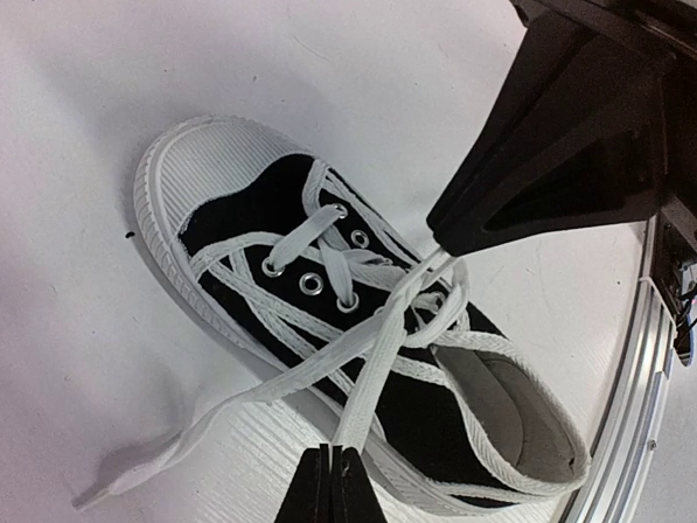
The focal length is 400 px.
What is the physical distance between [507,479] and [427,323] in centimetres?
6.8

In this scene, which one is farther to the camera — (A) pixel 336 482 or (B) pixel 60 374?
(B) pixel 60 374

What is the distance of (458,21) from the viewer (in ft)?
1.239

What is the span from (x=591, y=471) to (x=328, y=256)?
0.278 m

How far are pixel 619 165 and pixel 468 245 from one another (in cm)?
5.6

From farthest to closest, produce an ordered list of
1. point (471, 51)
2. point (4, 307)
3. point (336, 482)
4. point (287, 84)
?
1. point (471, 51)
2. point (287, 84)
3. point (4, 307)
4. point (336, 482)

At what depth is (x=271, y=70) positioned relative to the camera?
0.239 metres

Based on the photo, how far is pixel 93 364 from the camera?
146mm

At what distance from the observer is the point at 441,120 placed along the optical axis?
0.295 metres

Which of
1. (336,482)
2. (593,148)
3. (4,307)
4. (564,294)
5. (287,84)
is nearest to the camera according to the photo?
(336,482)

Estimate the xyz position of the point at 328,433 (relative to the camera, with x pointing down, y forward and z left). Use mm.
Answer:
(84, 182, 9)

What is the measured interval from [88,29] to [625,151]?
0.963 ft

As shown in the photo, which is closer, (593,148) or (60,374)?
(593,148)

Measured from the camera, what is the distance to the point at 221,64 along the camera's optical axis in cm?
22.4

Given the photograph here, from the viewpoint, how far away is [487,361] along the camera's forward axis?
172 mm

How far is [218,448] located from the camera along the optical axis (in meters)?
0.158

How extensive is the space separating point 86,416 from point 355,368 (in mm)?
119

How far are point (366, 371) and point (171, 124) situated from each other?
0.561 ft

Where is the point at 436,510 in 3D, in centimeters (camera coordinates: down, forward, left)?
(12.0, 16.3, -4.3)

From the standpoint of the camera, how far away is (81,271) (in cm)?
15.5

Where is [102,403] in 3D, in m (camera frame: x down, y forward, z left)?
(0.062, 0.142, 0.106)

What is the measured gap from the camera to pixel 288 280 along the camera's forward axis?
143mm

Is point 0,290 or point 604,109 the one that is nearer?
point 604,109
